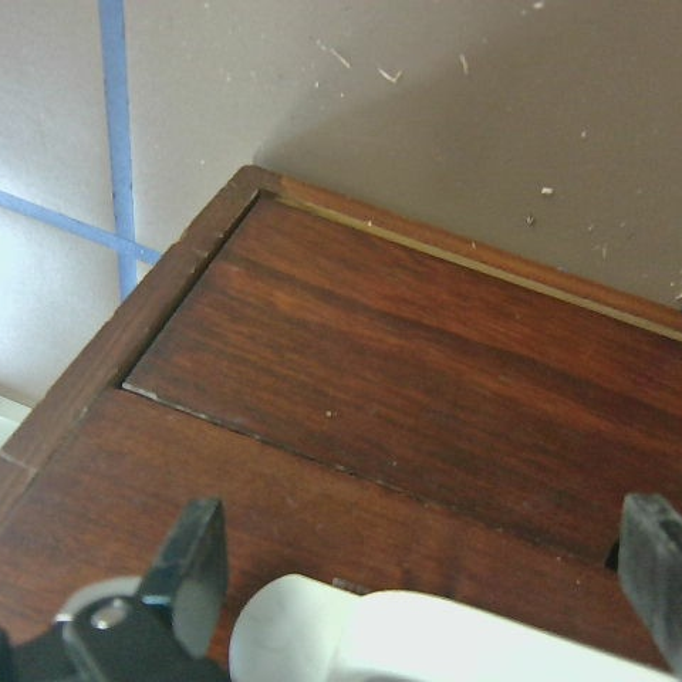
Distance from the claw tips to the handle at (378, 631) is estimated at 0.03 metres.
